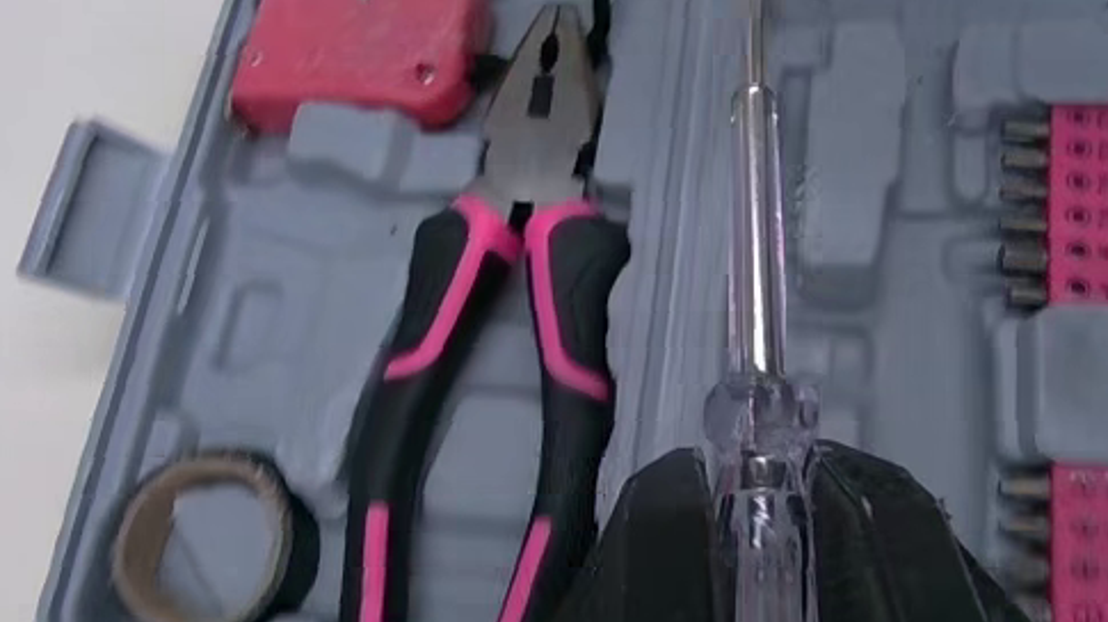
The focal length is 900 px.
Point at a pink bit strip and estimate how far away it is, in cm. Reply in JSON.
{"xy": [490, 236], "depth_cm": 19.2}
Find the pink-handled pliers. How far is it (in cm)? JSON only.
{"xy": [526, 202], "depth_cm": 19.9}
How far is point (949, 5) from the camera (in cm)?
20.8
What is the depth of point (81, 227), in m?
0.196
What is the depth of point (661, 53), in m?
0.209
